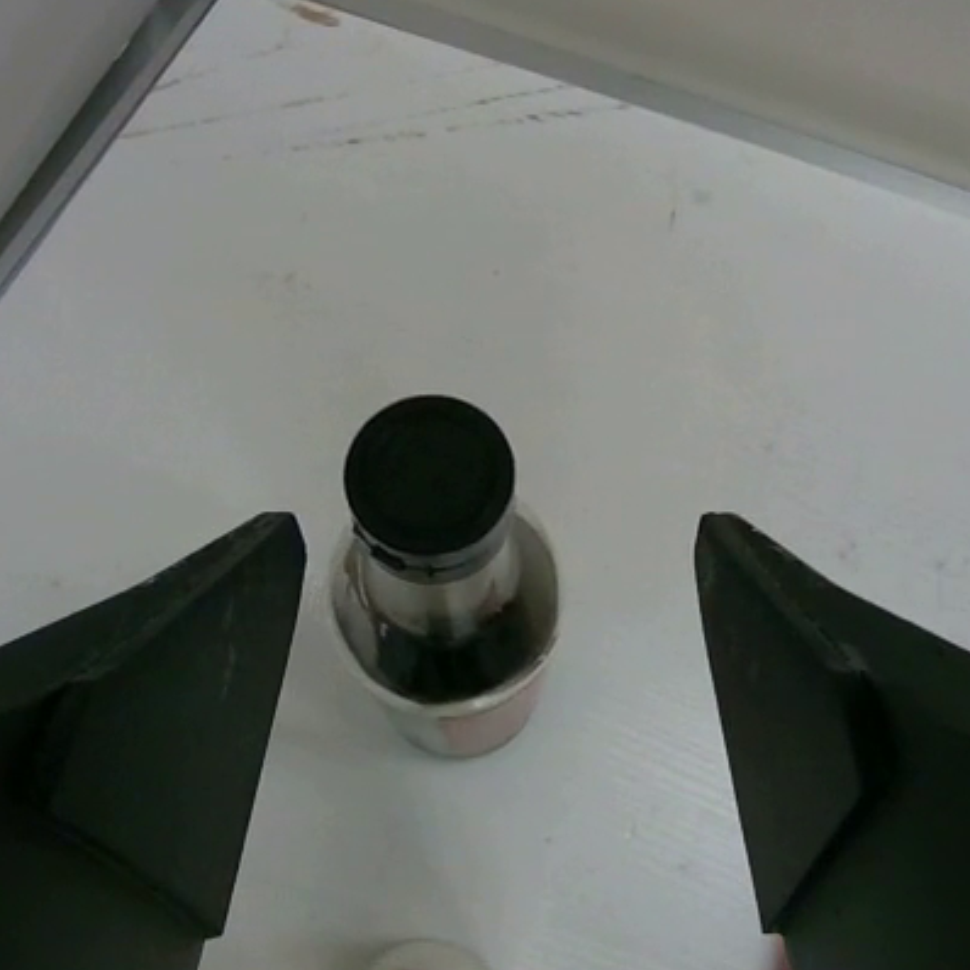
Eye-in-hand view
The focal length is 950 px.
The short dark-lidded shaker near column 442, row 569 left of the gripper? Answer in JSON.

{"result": true}

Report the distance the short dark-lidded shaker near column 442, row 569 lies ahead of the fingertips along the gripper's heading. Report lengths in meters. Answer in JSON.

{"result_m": 0.012}

